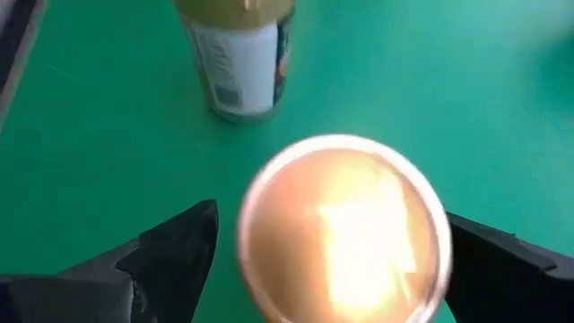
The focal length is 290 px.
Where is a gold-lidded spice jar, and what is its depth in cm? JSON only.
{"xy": [343, 227], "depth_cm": 7.8}
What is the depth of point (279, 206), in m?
0.079
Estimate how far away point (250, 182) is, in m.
0.196
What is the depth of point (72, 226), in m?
0.176
